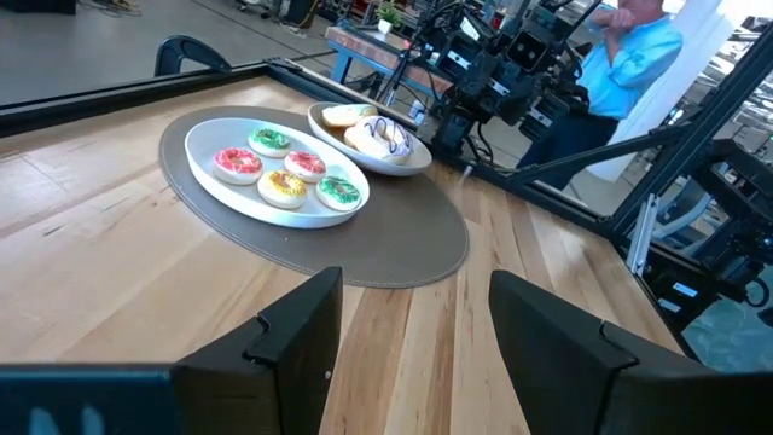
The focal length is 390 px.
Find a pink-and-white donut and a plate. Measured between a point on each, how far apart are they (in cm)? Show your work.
Pink-and-white donut: pixel (237, 169), depth ≈ 39.1 cm
Plate: pixel (221, 133), depth ≈ 44.9 cm
Offset across the image ≈ 6.5 cm
Depth offset = 44.9 − 39.1 = 5.8 cm
Straight-line distance = √(offset across the image² + depth offset²) = √(6.5² + 5.8²) = 8.7 cm
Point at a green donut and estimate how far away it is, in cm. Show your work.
Pixel: (267, 137)
Edges: (255, 131), (288, 146)
Size in pixels = √((288 − 255)² + (146 − 131)²) = 36 px
Real size ≈ 4.4 cm
Depth = focal length × real size / size in pixels = 390 × 4.4 / 36 = 47.7 cm
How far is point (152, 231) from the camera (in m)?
0.309
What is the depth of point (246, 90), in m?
0.652
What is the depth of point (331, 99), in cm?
76.9
